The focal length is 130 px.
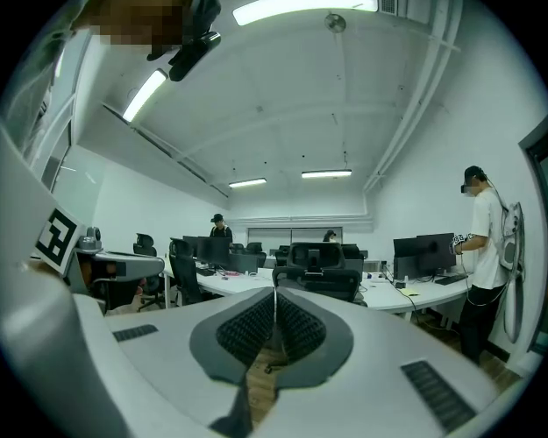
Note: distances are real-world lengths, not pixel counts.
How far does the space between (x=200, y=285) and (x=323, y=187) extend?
421.4 centimetres

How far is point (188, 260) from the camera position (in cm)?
99.9

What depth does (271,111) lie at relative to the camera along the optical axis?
2139 millimetres

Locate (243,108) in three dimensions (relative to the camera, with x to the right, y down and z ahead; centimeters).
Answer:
(-58.5, -211.9, 206.7)

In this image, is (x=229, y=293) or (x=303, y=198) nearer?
(x=229, y=293)

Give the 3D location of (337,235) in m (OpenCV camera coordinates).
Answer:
(2.082, 0.533, 4.107)

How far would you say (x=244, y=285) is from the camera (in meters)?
1.152

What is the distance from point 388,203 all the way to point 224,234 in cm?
391.5

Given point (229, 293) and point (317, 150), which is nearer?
point (229, 293)

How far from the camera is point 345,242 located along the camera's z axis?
3943 millimetres

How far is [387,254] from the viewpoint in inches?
107.32

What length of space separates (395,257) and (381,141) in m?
2.803

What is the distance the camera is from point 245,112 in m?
2.159

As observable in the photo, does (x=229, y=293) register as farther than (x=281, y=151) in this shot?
No

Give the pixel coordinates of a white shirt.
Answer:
(486, 251)

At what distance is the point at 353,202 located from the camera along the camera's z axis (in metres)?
3.807

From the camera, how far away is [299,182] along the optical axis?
4425mm

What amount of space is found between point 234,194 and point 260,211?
145.7 cm
